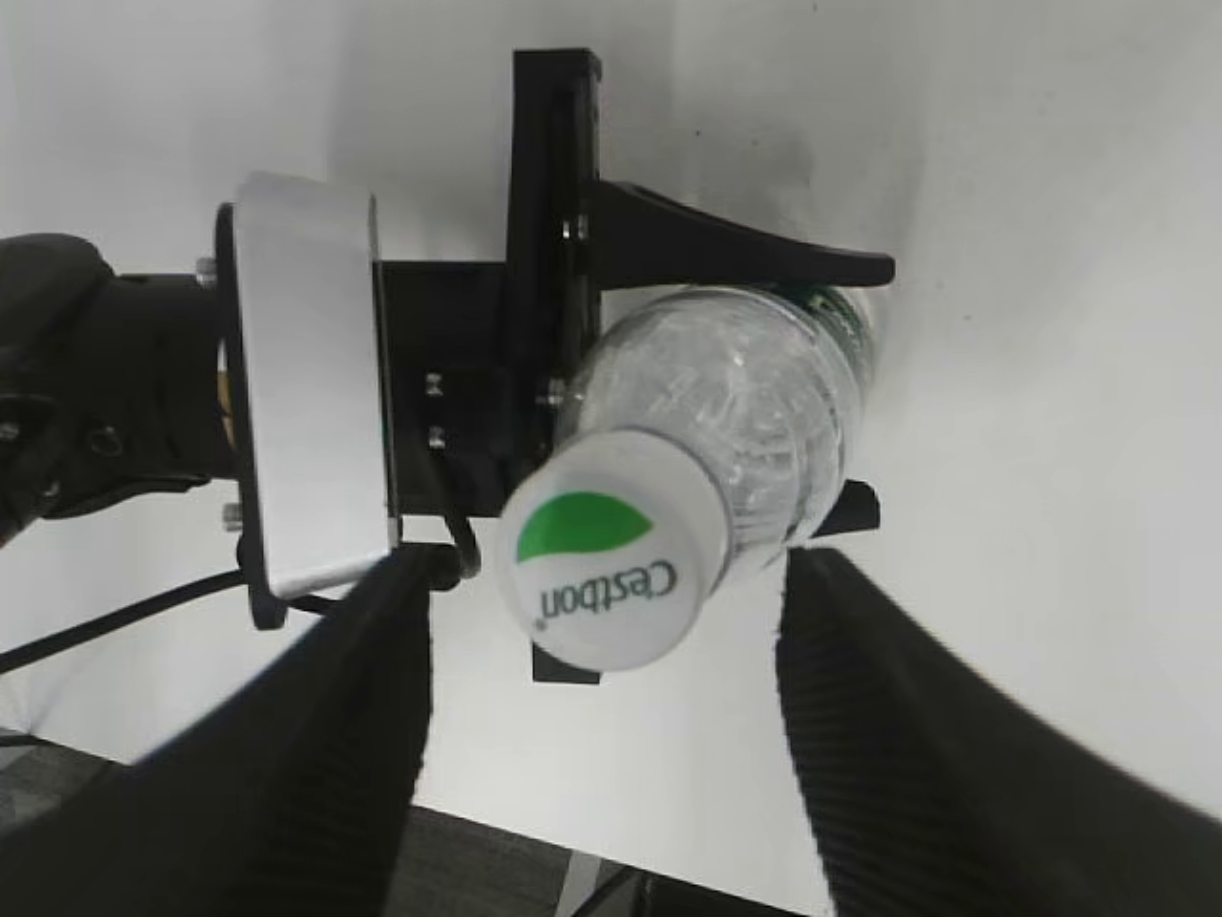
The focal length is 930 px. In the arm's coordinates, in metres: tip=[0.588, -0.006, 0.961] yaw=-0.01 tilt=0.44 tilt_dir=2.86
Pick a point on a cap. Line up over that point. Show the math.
Cap: at (615, 547)
Spot straight below the gripper: (613, 612)
Gap right in the picture: about 0.000 m
Gap up in the picture: about 0.008 m
Picture right, in the arm's axes = (cos(yaw), sin(yaw)) = (cos(-0.01), sin(-0.01)) = (1.000, -0.010)
Picture up, in the arm's axes = (-sin(yaw), cos(yaw)) = (0.010, 1.000)
Move = gap right * picture right + gap up * picture up = 0.000 * (1.000, -0.010) + 0.008 * (0.010, 1.000) = (0.000, 0.008) m
New position = tip + move = (0.588, -0.006) + (0.000, 0.008) = (0.588, 0.002) m
Length of the move = sqrt(0.000^2 + 0.008^2) = 0.008 m
Lined up to begin with (within 0.02 m)? 0.008 < 0.02, so yes
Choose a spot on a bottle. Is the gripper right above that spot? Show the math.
Bottle: at (736, 402)
Spot straight below the gripper: (613, 612)
Gap right in the picture: about 0.002 m
Gap up in the picture: about 0.015 m
Picture right, in the arm's axes = (cos(yaw), sin(yaw)) = (cos(-0.01), sin(-0.01)) = (1.000, -0.010)
Picture up, in the arm's axes = (-sin(yaw), cos(yaw)) = (0.010, 1.000)
Move = gap right * picture right + gap up * picture up = 0.002 * (1.000, -0.010) + 0.015 * (0.010, 1.000) = (0.002, 0.015) m
New position = tip + move = (0.588, -0.006) + (0.002, 0.015) = (0.590, 0.009) m
Length of the move = sqrt(0.002^2 + 0.015^2) = 0.015 m
Lined up (within 0.02 m)? 0.015 < 0.02, so yes
